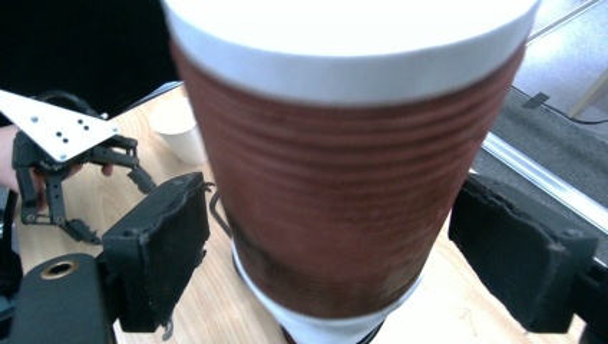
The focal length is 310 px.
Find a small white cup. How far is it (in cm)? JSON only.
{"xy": [171, 116], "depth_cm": 47.9}
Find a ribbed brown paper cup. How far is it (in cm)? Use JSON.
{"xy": [340, 165], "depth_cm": 6.1}
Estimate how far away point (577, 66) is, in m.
1.493
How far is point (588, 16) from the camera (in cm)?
171.0
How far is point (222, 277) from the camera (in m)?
0.401
